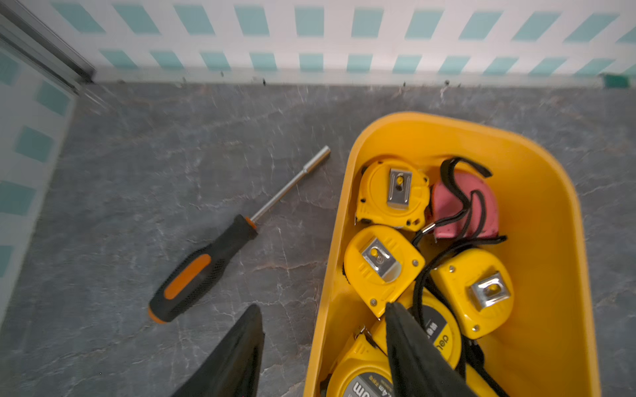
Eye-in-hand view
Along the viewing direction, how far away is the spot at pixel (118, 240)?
About 21.1 cm.
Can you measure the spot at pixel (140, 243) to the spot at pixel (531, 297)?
About 33.8 cm.
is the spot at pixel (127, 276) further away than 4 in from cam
yes
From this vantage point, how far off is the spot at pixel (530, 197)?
18.3 cm.
